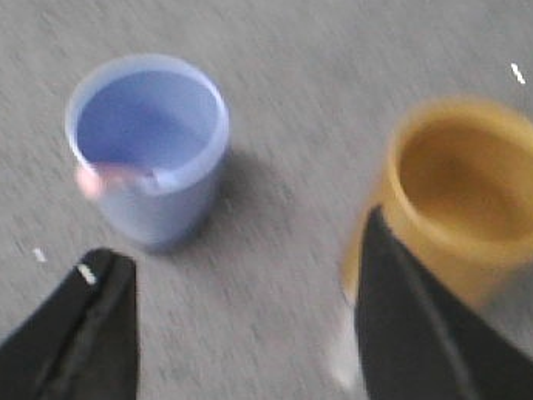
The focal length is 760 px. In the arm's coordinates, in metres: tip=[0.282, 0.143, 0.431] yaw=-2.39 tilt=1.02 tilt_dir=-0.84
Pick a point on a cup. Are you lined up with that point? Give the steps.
Cup: pixel (475, 184)
Spot straight below the gripper: below the image
Offset right in the image ≈ 0.128 m
Offset up in the image ≈ 0.159 m
Image right, in the arm's axes = (cos(yaw), sin(yaw)) = (cos(-2.39), sin(-2.39)) = (-0.731, -0.683)
Image up, in the arm's axes = (-sin(yaw), cos(yaw)) = (0.683, -0.731)
Move = offset right * image right + offset up * image up = 0.128 * (-0.731, -0.683) + 0.159 * (0.683, -0.731) = (0.015, -0.204) m
Goal = tip + move = (0.282, 0.143) + (0.015, -0.204) = (0.297, -0.061) m
Distance to move = sqrt(0.015^2 + (-0.204)^2) = 0.205 m
Lined up (within 0.02 m)? 0.205 >= 0.02, so no
